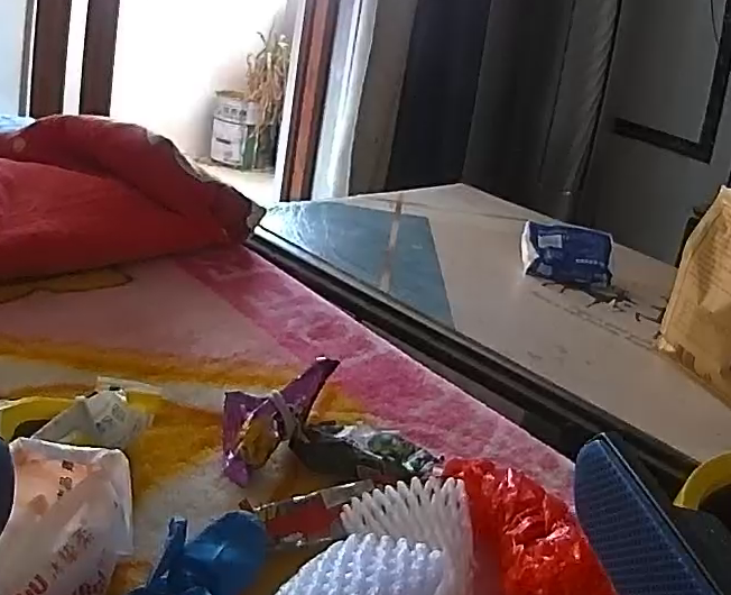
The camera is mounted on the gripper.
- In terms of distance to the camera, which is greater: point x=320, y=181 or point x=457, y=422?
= point x=320, y=181
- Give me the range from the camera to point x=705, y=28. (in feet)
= 7.0
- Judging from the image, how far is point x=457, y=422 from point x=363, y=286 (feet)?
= 1.9
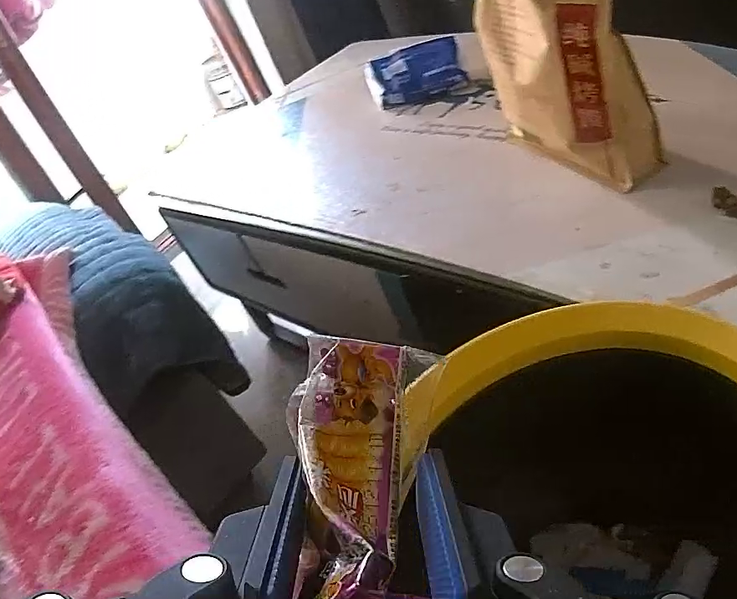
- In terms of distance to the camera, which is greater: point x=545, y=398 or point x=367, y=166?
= point x=367, y=166
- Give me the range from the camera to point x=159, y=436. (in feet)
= 2.3
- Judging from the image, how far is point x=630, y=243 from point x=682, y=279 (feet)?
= 0.2
